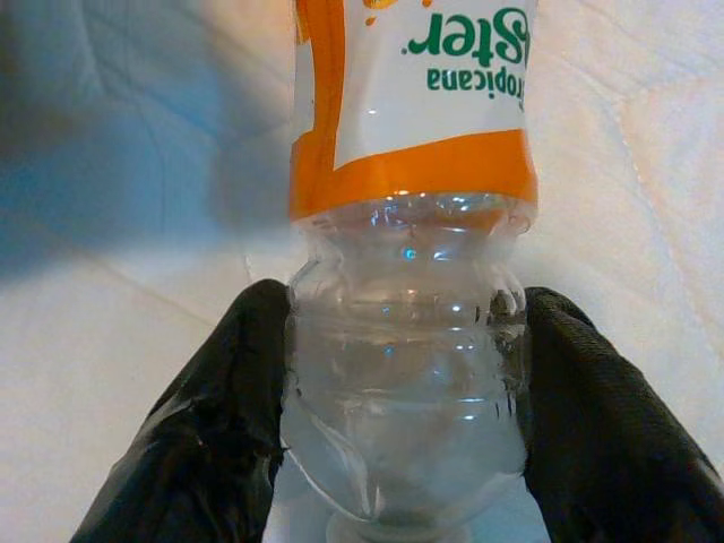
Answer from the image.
Distance, the empty plastic bottle located at column 413, row 170 to the surface at column 587, row 345? (in cm) Just the number.
3.8
Give an estimate of the distance between the surface at column 291, row 313 and the surface at column 341, row 154. (in cm) Just the number.
3.1
In the actual world, the surface at column 370, row 315 is how far from the surface at column 319, row 229? (in cm) Just the number.
1.8
Report the depth value at the surface at column 370, row 315. (in cm) Just the number.
8.1
does the empty plastic bottle located at column 413, row 170 sit further than 4 centimetres away from the lens
(Y/N)
Y
